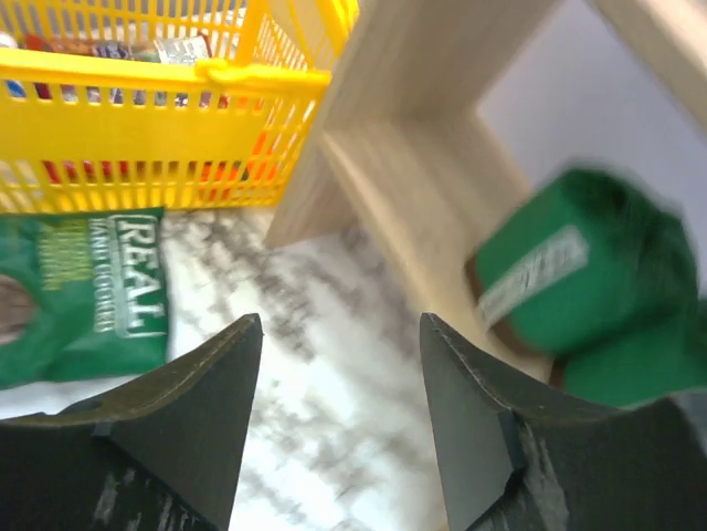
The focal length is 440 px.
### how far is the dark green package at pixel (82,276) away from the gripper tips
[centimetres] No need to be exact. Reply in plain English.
From the end effector fingertips to the dark green package at pixel (82,276) it is 36 cm.

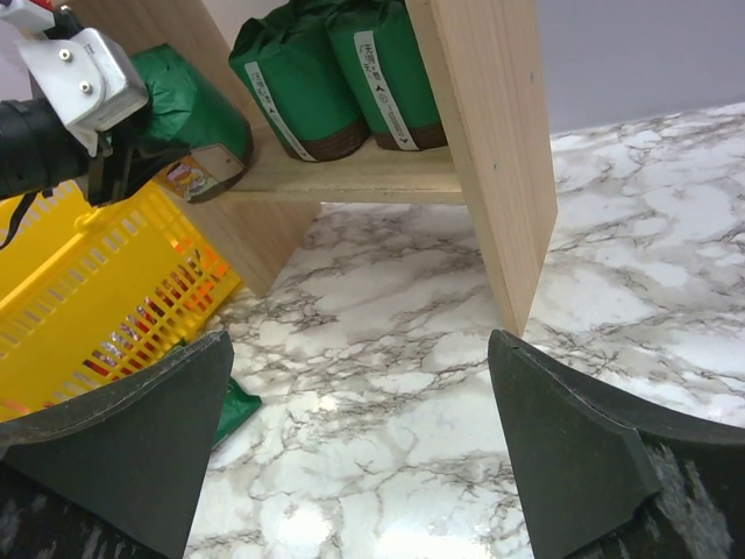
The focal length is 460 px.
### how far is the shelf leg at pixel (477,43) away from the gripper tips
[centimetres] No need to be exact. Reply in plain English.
From the end effector fingertips to the shelf leg at pixel (477,43) it is 25 cm.

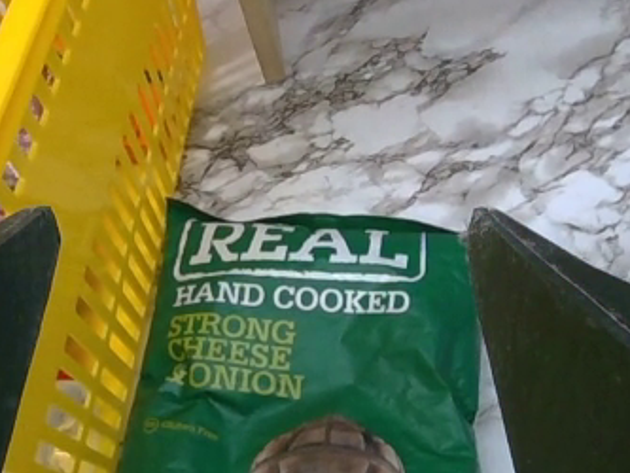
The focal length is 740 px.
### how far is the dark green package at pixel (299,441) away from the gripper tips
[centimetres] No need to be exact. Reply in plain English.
From the end effector fingertips to the dark green package at pixel (299,441) it is 22 cm.

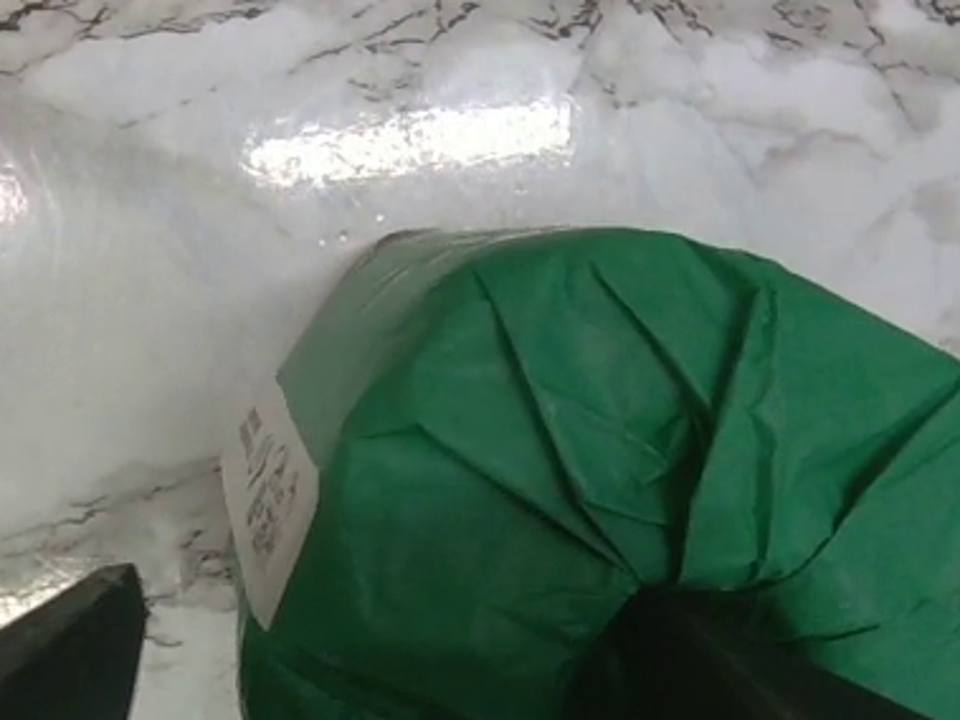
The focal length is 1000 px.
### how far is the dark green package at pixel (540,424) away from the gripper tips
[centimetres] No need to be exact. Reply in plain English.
From the end effector fingertips to the dark green package at pixel (540,424) it is 5 cm.

